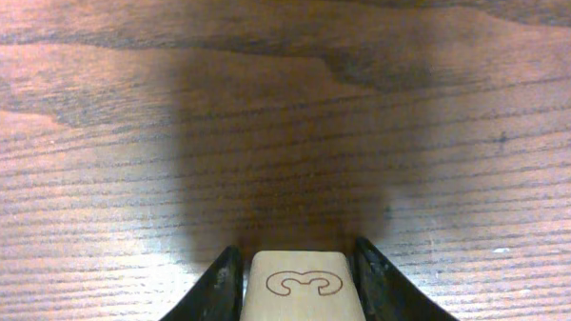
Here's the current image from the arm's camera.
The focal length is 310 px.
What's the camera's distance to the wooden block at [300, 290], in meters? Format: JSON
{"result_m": 0.077}

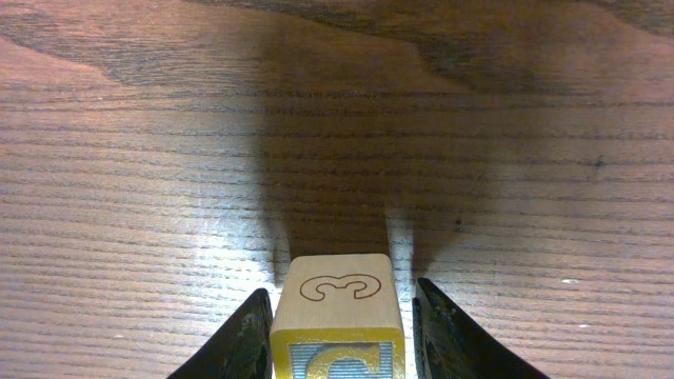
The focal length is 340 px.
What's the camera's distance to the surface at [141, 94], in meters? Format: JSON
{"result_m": 0.089}

